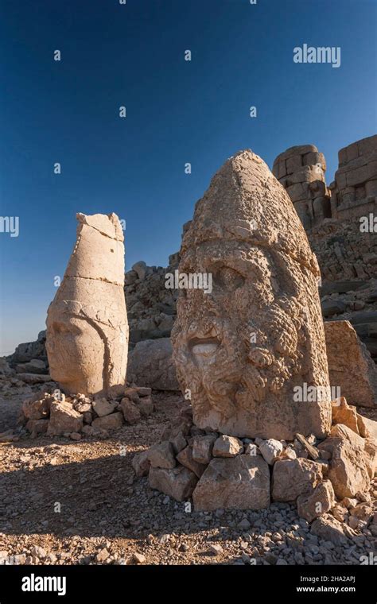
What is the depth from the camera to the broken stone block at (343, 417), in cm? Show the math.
Opposite edges: (333, 401), (358, 433)
Physical size across the line of sight ≈ 37.5 cm
Size in the image = √((358 − 333)² + (433 − 401)²) = 41 px
Focal length ≈ 350 px
Depth = focal length × physical size ÷ size in the image = 350 × 37.5 ÷ 41 = 320.1 cm
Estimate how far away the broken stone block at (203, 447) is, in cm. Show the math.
Opposite edges: (204, 435), (204, 464)
Physical size across the line of sight ≈ 22.3 cm
Size in the image = 464 − 435 = 29 px
Depth = focal length × physical size ÷ size in the image = 350 × 22.3 ÷ 29 = 269.1 cm
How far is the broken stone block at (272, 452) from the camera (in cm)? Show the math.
Opposite edges: (271, 439), (271, 466)
Physical size across the line of sight ≈ 19.9 cm
Size in the image = 466 − 439 = 27 px
Depth = focal length × physical size ÷ size in the image = 350 × 19.9 ÷ 27 = 258.0 cm
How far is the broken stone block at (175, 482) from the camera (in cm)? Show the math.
Opposite edges: (148, 482), (197, 482)
Physical size across the line of sight ≈ 37.9 cm
Size in the image = 197 − 148 = 49 px
Depth = focal length × physical size ÷ size in the image = 350 × 37.9 ÷ 49 = 270.7 cm
